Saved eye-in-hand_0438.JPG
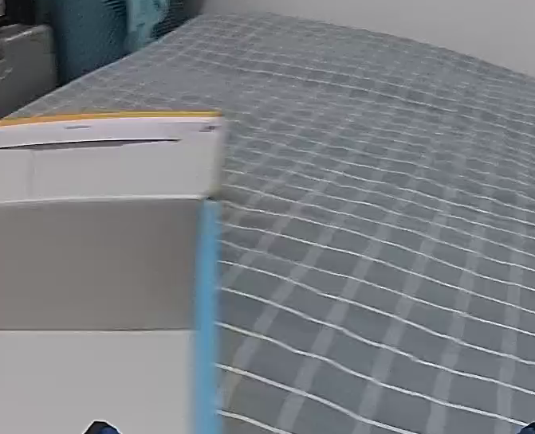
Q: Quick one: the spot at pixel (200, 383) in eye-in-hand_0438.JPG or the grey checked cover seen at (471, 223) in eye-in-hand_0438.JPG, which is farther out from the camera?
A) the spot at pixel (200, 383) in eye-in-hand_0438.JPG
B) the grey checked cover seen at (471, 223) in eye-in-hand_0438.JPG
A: B
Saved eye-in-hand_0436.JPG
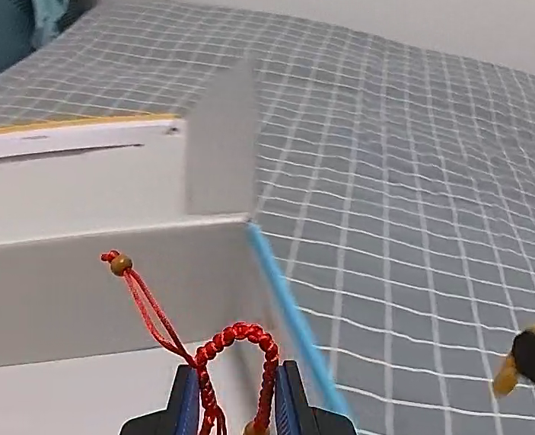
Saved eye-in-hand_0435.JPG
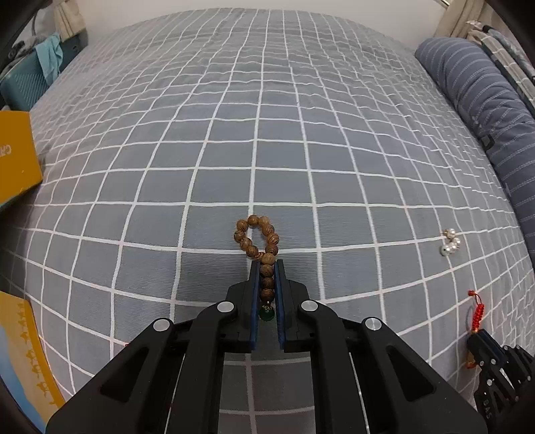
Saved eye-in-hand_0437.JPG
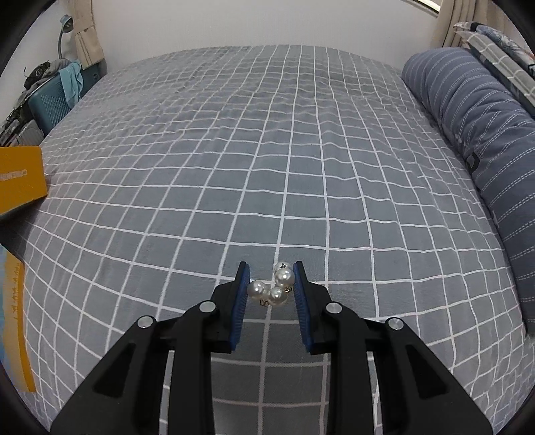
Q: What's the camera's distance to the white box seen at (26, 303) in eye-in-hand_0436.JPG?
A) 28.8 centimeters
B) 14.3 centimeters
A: A
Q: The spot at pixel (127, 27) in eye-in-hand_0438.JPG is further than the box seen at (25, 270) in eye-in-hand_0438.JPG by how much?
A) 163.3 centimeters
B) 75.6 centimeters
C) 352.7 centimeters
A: B
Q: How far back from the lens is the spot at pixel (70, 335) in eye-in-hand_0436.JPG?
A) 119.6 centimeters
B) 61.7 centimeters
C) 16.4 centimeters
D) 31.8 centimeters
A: D
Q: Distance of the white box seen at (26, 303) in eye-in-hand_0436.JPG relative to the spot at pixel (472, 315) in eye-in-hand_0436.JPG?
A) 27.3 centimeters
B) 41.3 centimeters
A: B
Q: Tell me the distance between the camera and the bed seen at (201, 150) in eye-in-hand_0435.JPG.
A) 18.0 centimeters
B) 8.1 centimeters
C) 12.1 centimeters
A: A
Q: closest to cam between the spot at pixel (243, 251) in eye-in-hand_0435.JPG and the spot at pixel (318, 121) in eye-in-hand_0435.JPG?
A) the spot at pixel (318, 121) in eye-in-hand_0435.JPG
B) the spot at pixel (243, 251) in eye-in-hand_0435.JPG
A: B
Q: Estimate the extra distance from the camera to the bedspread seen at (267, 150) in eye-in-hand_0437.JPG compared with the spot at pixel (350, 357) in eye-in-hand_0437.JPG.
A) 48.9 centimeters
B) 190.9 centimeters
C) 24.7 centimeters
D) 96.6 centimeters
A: C
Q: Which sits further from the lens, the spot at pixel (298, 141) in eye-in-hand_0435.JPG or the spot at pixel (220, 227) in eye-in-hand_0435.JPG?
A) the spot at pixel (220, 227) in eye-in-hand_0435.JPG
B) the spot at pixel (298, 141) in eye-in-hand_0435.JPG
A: B
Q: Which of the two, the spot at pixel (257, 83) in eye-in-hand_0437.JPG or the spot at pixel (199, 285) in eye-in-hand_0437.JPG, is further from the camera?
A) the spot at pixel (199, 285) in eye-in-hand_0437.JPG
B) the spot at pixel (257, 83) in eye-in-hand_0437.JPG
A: B
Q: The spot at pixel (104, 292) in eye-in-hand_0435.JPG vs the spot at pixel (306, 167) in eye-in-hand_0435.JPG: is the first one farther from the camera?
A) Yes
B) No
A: B
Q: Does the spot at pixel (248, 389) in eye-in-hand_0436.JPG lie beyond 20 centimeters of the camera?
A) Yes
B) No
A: A
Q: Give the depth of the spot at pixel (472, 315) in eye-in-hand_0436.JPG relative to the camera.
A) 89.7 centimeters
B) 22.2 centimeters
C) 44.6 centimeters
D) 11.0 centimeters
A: C
